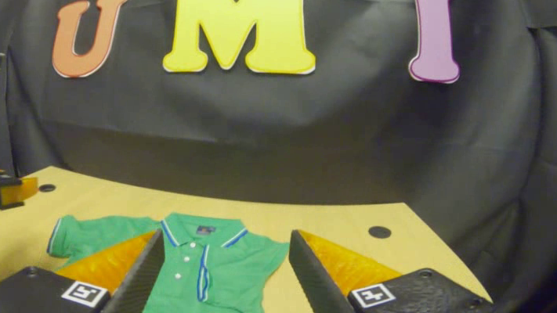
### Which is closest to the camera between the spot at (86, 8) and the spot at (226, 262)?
The spot at (226, 262)

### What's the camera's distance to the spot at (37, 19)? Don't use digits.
Forty-one centimetres

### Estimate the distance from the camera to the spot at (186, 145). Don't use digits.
Fifty-five centimetres

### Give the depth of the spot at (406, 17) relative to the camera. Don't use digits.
Forty-three centimetres

